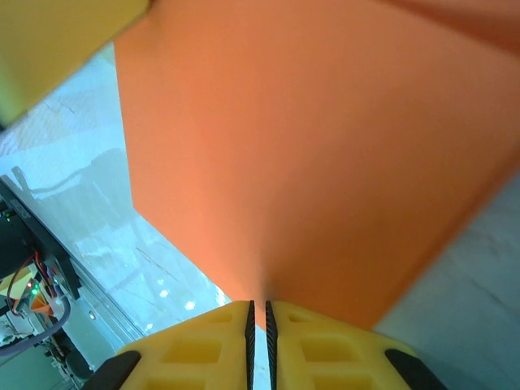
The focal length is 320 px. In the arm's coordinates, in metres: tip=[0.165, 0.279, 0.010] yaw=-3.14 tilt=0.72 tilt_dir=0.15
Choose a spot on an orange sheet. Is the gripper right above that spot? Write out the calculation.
Orange sheet: pixel (314, 142)
Where the gripper would land: (268, 309)
Gap right in the image ≈ 0.011 m
Gap up in the image ≈ 0.056 m
Image right, in the arm's axes = (cos(yaw), sin(yaw)) = (cos(-3.14), sin(-3.14)) = (-1.000, -0.002)
Image up, in the arm's axes = (-sin(yaw), cos(yaw)) = (0.002, -1.000)
Move = gap right × image right + gap up × image up = 0.011 × (-1.000, -0.002) + 0.056 × (0.002, -1.000) = (-0.011, -0.056) m
New position = tip + move = (0.165, 0.279) + (-0.011, -0.056) = (0.154, 0.223) m
Length of the move = √((-0.011)² + (-0.056)²) = 0.057 m
Lined up (within 0.02 m)? 0.057 ≥ 0.02, so no
